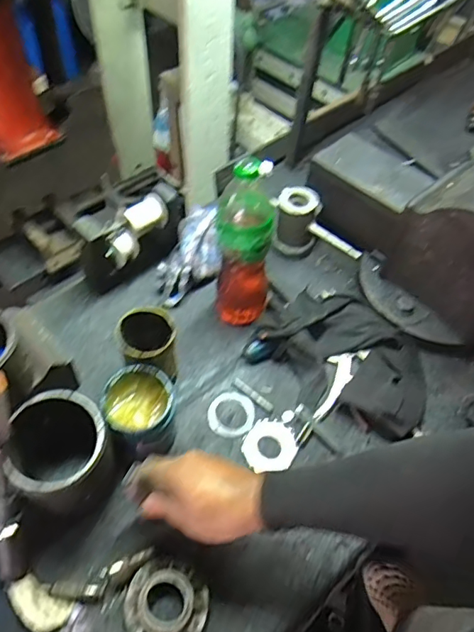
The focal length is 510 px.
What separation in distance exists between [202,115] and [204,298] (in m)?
0.418

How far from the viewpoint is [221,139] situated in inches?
41.81

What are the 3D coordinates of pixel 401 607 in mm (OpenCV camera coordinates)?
(400, 708, 1259)

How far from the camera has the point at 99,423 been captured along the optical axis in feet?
1.811

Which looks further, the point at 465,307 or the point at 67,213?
the point at 67,213

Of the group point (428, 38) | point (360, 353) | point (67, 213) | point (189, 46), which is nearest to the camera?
point (360, 353)

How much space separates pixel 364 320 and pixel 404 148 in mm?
506

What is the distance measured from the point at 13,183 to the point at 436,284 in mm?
2010

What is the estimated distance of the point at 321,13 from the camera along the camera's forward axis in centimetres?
75.6

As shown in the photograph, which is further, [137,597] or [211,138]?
[211,138]

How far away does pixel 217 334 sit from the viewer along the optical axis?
0.782 m

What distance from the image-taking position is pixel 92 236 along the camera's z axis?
695 mm

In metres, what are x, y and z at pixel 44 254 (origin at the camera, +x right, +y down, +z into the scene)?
(-0.393, -0.126, 1.013)

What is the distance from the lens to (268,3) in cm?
181.0

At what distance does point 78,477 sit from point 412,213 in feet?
1.770

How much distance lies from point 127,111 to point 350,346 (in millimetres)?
830

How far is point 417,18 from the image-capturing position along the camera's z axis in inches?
31.27

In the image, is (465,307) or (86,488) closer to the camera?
(86,488)

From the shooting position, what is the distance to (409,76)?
115.0cm

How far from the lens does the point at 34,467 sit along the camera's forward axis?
63.6cm

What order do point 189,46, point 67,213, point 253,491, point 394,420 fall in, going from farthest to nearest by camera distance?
point 67,213 > point 189,46 > point 394,420 > point 253,491

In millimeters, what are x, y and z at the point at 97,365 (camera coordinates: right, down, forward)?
(-206, 73, 741)

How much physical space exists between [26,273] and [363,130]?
2.614 feet
